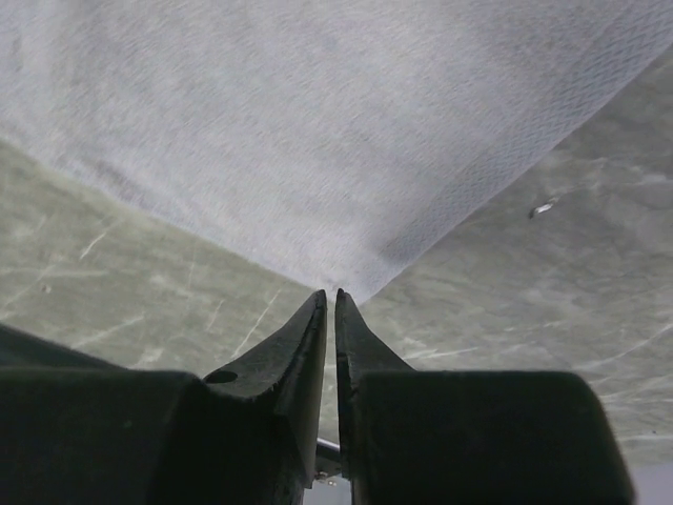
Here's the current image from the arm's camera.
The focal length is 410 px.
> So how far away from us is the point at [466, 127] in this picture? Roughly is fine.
The camera is 13 cm from the point at [466, 127].
